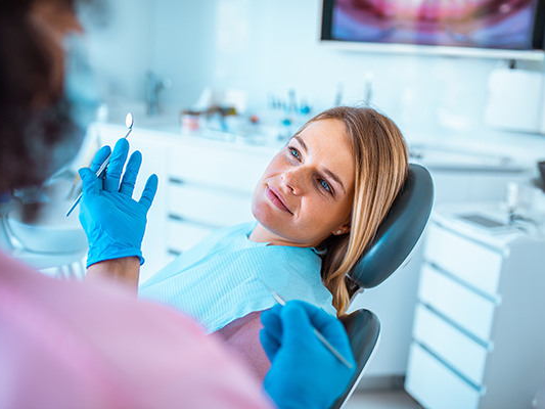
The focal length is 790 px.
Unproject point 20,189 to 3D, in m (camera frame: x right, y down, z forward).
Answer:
(-0.13, -0.01, 0.42)

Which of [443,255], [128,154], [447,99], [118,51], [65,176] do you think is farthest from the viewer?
[118,51]

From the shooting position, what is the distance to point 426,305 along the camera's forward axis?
84.2 inches

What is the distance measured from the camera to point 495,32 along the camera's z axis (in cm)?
230

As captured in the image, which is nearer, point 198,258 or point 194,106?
point 198,258

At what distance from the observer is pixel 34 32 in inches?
14.7

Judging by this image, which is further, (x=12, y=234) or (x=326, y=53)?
(x=326, y=53)

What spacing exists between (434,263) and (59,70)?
5.85 feet

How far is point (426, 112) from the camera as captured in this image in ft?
8.49

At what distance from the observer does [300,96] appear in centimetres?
289

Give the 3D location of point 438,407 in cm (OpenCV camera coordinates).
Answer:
(43, 54, 211)

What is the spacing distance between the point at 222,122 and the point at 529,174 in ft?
3.72

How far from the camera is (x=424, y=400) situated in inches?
85.5

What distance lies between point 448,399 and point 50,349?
1.82m

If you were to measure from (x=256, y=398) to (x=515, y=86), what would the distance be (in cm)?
203

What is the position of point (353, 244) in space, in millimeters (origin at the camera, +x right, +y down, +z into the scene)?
(130, 66, 1302)

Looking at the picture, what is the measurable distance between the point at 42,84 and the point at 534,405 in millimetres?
1918

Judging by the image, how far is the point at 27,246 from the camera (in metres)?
2.18

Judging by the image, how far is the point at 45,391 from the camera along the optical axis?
374 millimetres

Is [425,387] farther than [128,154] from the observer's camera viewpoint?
Yes

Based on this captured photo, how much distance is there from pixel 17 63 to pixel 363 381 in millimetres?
2121

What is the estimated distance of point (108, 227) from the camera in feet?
4.02

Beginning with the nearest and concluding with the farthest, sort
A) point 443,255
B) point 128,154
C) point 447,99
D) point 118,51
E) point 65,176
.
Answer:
1. point 128,154
2. point 65,176
3. point 443,255
4. point 447,99
5. point 118,51
